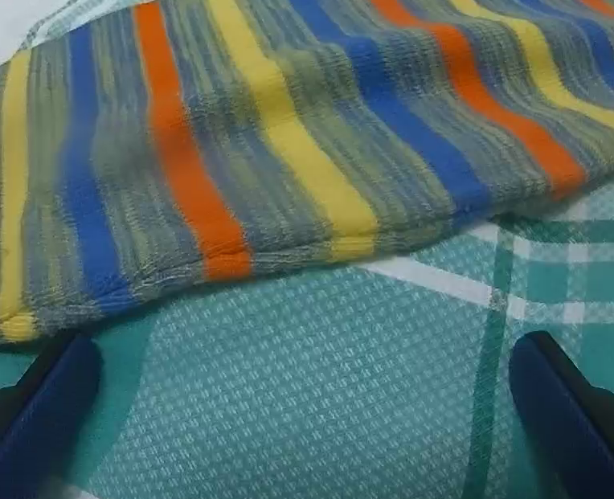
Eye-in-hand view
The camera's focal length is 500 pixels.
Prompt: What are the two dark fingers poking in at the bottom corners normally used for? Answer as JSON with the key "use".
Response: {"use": "gripping and picking up objects"}

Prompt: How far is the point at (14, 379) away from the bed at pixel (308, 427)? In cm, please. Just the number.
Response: 6.6

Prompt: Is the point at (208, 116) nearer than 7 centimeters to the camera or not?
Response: no

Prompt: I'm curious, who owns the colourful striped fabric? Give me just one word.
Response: Unknown

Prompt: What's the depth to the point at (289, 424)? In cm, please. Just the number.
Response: 9.1

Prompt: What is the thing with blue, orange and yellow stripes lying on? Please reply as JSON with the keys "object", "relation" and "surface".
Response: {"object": "striped fabric item", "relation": "on", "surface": "teal and white checked cloth"}

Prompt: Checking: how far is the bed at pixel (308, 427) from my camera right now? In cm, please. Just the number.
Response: 9.0

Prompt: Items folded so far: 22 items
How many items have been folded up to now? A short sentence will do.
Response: So far, 22 items have been folded.

